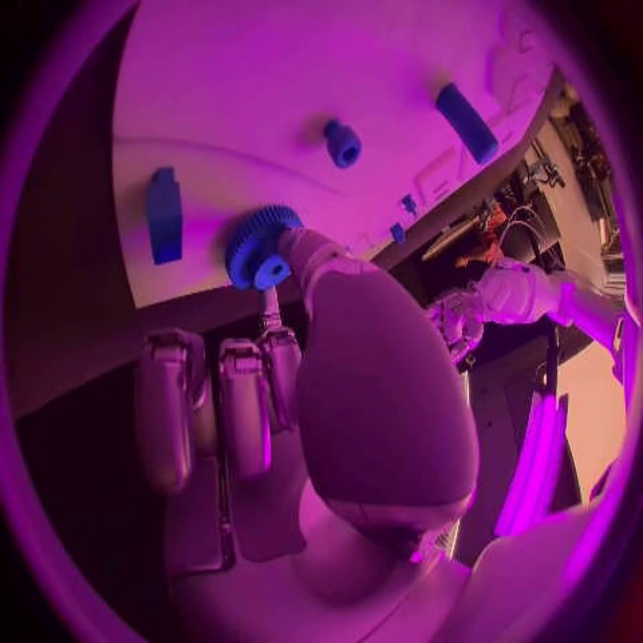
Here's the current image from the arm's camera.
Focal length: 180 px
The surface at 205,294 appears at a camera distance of 5.9 inches.
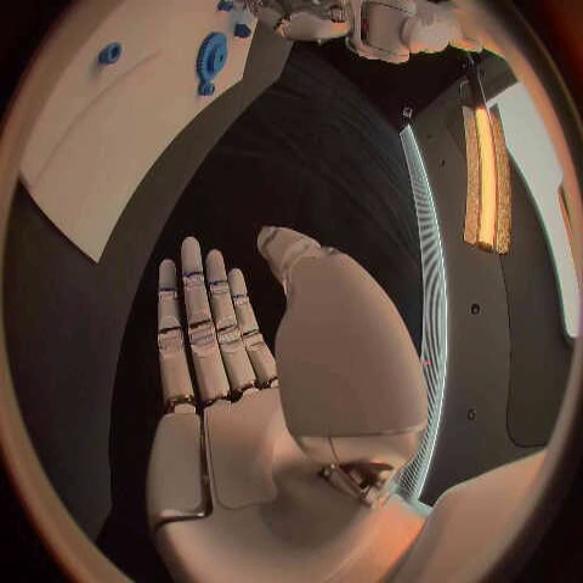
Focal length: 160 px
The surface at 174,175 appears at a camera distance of 8.5 inches.
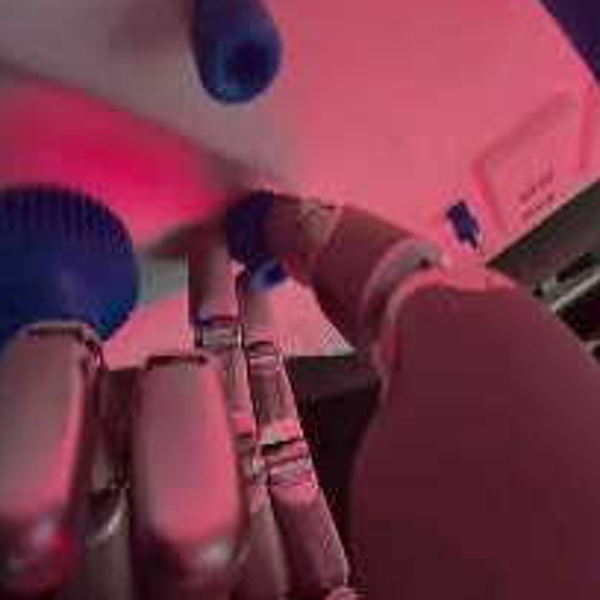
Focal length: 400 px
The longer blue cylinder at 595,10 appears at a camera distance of 2.3 inches.
